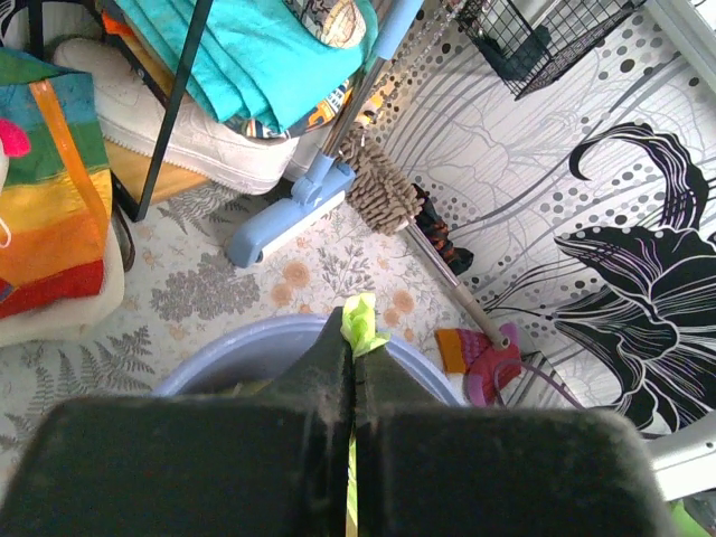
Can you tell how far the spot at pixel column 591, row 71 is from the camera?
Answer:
The camera is 23 in from the spot at pixel column 591, row 71.
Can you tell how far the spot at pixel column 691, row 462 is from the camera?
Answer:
The camera is 21 in from the spot at pixel column 691, row 462.
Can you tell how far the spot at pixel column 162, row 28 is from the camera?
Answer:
The camera is 13 in from the spot at pixel column 162, row 28.
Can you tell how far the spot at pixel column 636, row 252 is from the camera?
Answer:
The camera is 25 in from the spot at pixel column 636, row 252.
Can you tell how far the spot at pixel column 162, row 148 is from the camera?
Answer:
The camera is 16 in from the spot at pixel column 162, row 148.
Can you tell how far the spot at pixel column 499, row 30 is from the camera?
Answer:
The camera is 19 in from the spot at pixel column 499, row 30.
